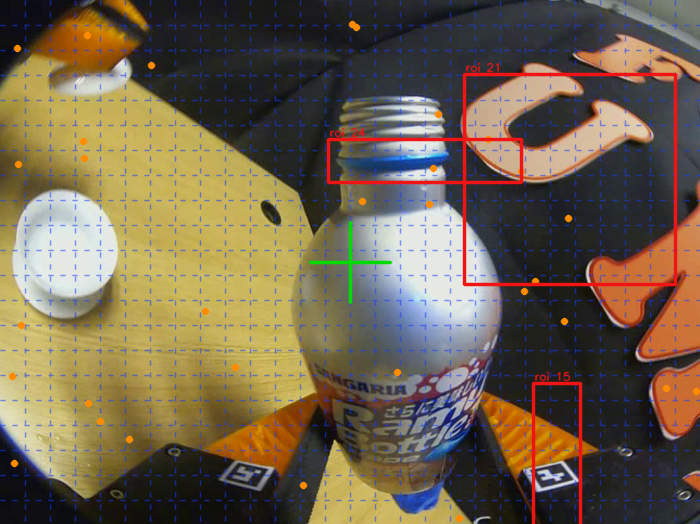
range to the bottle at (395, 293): 7.2 centimeters.
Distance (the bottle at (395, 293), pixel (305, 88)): 70.8 centimeters.
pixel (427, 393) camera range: 7.6 centimeters.
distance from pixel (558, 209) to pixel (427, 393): 37.8 centimeters.
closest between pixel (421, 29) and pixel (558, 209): Pixel (558, 209).
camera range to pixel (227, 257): 38.9 centimeters.
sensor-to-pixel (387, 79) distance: 54.0 centimeters.
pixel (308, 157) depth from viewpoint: 61.0 centimeters.
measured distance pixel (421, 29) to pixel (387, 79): 21.4 centimeters.
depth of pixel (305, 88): 59.7 centimeters.
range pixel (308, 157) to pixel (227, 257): 33.4 centimeters.
